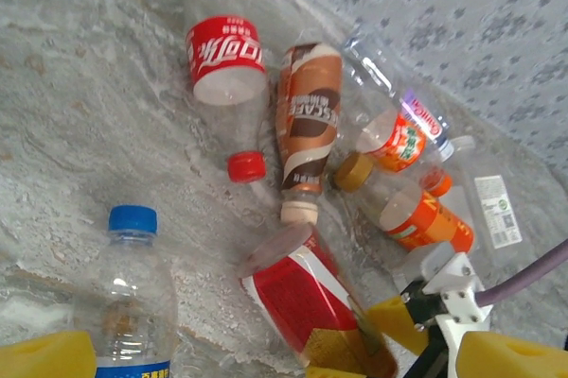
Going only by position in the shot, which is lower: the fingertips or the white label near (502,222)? the fingertips
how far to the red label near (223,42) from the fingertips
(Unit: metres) approximately 0.259 meters
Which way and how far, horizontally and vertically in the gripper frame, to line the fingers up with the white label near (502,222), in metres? right: 0.270 meters and down: 0.126 meters
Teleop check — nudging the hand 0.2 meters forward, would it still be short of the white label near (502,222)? yes
